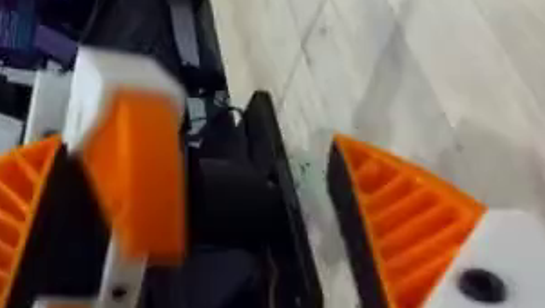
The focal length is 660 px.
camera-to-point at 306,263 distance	44.4 cm
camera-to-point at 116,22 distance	100.9 cm
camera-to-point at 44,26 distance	198.1 cm
